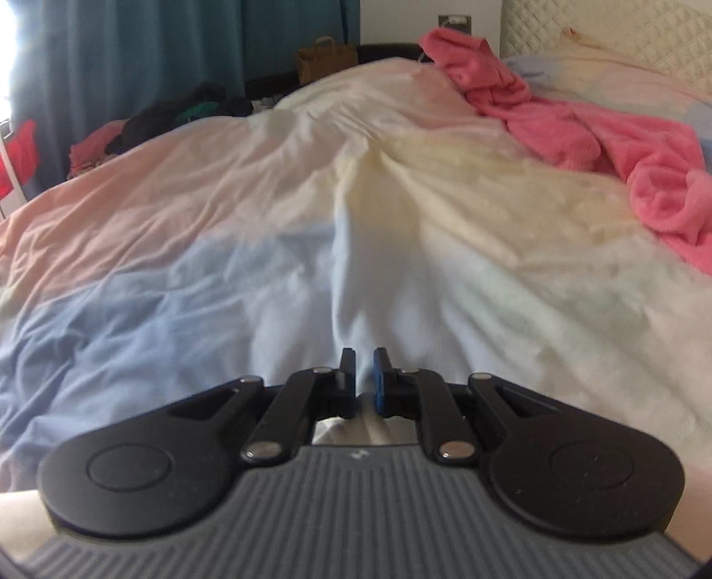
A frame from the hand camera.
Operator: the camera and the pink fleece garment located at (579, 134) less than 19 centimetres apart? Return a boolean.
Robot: False
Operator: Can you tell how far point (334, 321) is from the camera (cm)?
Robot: 20.6 centimetres or so.
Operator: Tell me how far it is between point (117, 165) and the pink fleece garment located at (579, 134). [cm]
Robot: roughly 66.7 centimetres
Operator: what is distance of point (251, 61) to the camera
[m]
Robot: Close to 1.279 metres.
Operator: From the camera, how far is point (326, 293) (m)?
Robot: Depth: 0.232 metres.
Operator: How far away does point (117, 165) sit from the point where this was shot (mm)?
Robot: Approximately 363 millimetres.
